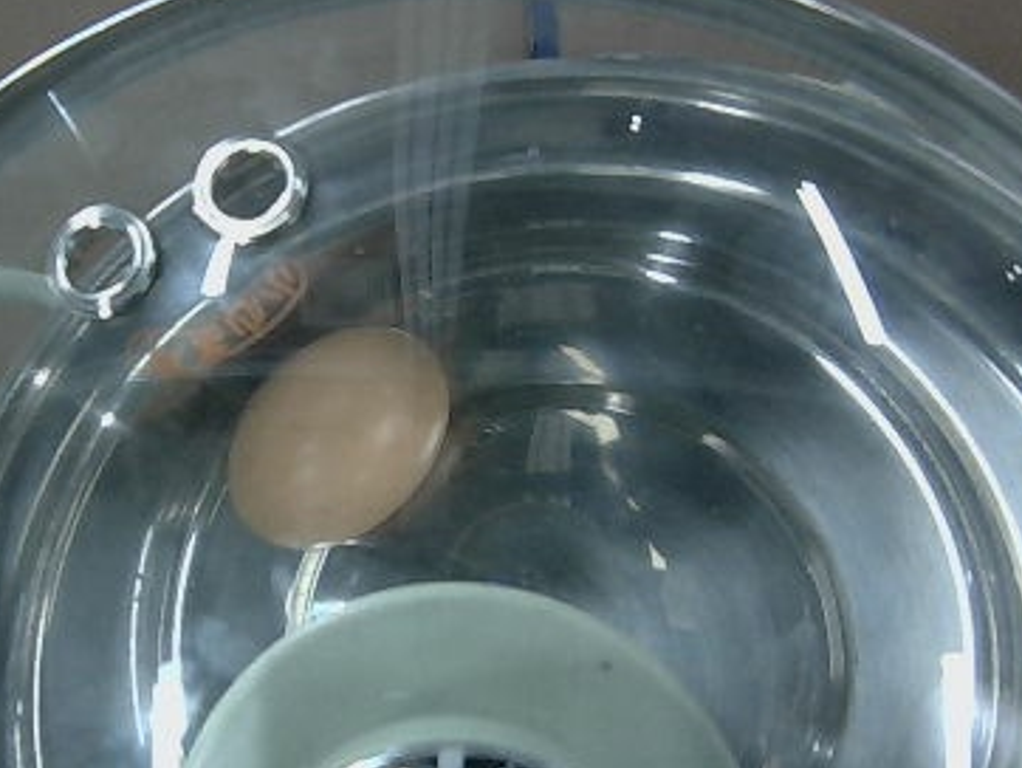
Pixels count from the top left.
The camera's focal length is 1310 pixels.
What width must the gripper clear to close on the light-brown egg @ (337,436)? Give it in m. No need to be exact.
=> 0.05 m
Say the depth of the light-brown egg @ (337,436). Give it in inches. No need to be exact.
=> 10 in
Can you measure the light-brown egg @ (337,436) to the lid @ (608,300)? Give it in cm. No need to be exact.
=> 6 cm
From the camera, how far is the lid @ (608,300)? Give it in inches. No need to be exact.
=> 9 in
